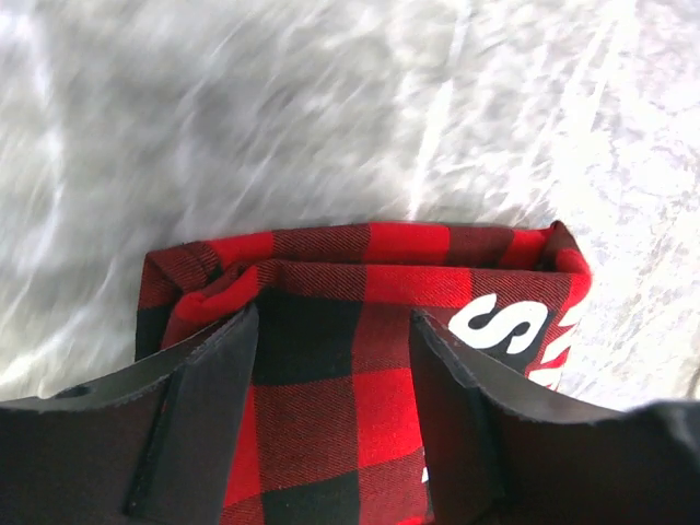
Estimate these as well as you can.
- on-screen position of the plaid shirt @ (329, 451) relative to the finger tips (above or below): Below.
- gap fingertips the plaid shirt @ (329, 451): 6.2 centimetres.
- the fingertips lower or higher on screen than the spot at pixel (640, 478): Higher.
